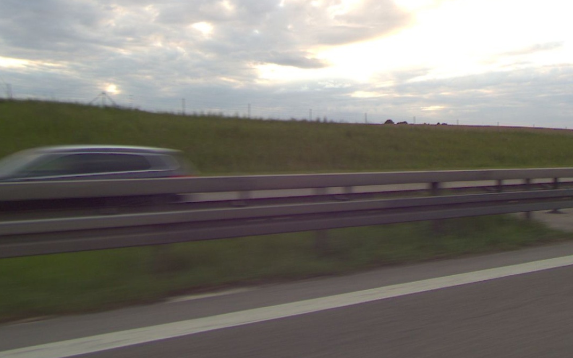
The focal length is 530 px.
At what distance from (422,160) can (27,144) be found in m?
20.9

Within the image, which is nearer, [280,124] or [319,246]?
[319,246]

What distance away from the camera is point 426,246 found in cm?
715

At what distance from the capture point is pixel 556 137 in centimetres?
4864

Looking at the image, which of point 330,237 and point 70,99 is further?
point 70,99

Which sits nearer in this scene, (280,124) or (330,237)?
(330,237)

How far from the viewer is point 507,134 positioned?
46515 mm

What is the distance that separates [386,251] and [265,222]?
67.2 inches

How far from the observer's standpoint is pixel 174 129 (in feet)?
94.0

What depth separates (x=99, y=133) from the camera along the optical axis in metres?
26.5

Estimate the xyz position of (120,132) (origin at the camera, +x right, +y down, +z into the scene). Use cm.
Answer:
(-827, -227, 2714)

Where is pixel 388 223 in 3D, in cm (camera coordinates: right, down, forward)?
(134, 56, 685)

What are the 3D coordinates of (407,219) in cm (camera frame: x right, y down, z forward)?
(163, 51, 698)

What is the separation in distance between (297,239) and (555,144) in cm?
4402

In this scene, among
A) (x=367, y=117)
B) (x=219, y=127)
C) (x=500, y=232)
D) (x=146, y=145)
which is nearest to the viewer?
(x=500, y=232)

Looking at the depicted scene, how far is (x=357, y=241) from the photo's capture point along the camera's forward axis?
7084 millimetres

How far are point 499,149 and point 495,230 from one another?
32324 millimetres

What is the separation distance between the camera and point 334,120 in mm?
40750

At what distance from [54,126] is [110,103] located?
24.8 ft

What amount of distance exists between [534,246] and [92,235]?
5.87 metres

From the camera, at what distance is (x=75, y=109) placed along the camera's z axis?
29.9 m

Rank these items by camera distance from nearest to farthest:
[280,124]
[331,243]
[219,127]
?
[331,243]
[219,127]
[280,124]

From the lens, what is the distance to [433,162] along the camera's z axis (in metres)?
31.4
